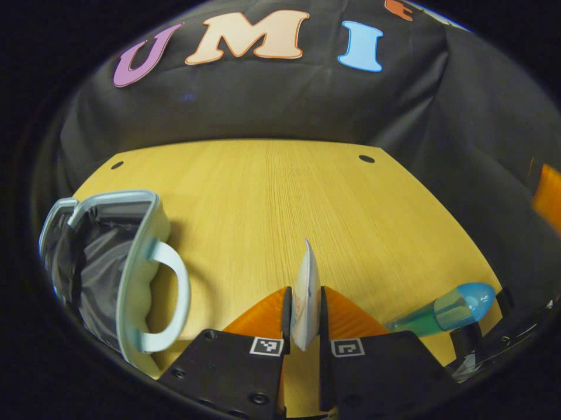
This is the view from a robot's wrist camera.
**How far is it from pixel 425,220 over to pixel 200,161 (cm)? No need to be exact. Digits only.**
58

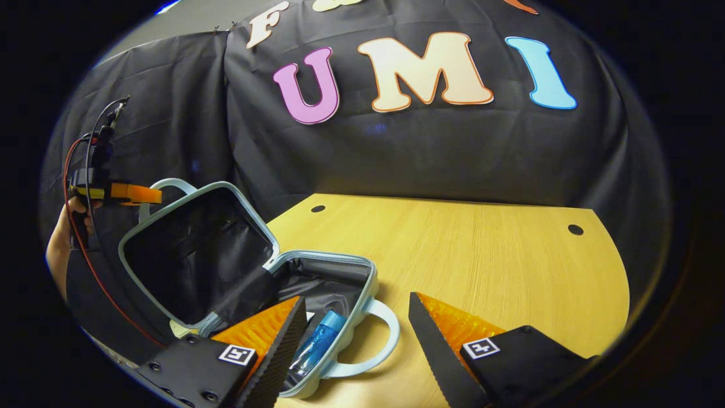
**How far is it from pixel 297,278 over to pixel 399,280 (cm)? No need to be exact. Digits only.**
23

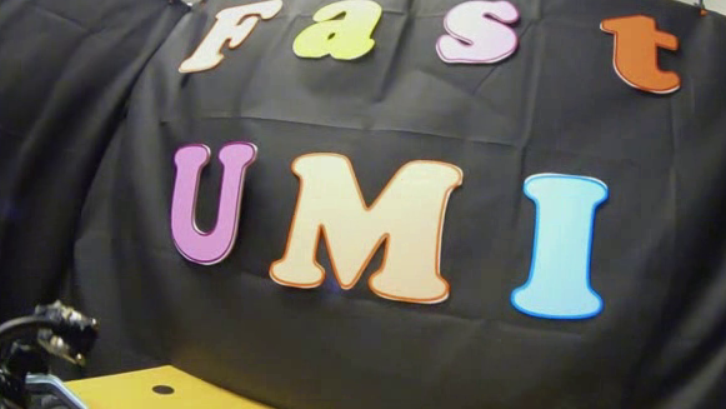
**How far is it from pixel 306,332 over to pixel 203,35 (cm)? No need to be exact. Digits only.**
106

